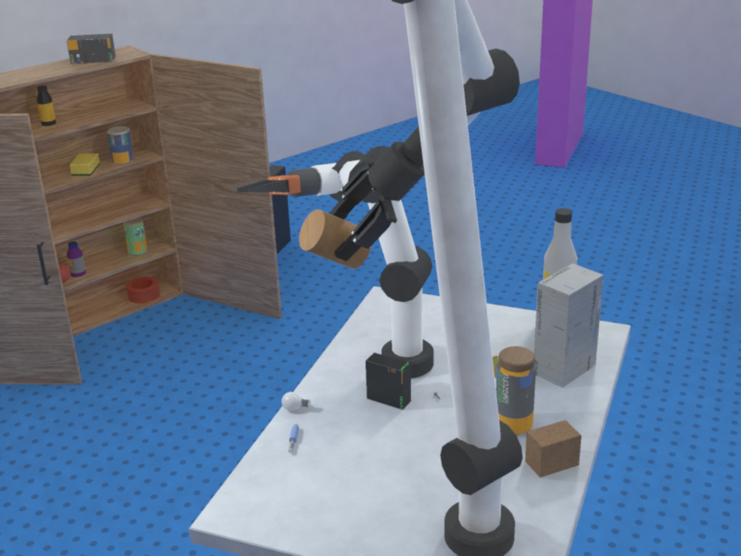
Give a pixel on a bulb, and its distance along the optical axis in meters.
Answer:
(294, 402), 1.670 meters

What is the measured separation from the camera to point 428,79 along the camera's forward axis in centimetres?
114.2

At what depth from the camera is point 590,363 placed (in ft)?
5.792

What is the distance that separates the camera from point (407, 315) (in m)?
1.721

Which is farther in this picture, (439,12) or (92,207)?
(92,207)

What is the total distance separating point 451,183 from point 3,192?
2014 millimetres

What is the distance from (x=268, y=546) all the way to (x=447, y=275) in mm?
481

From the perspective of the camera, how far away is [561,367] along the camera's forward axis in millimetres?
1706

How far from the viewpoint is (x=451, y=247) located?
120.9cm

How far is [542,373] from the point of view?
5.727 feet

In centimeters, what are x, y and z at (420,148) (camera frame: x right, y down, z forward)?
(6.6, -17.3, 134.0)

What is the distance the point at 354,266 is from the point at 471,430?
1.030 feet

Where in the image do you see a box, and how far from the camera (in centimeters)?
[567, 323], 166.3 centimeters

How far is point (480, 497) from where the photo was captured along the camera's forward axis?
133.5 cm

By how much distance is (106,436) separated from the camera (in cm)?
290.3

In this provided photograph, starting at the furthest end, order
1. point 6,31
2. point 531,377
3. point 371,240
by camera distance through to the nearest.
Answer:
point 6,31 > point 531,377 > point 371,240

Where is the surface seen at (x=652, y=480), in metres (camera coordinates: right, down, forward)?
(0.747, 0.536, 2.661)

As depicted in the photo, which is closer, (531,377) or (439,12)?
(439,12)

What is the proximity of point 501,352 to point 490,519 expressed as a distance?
1.013 feet
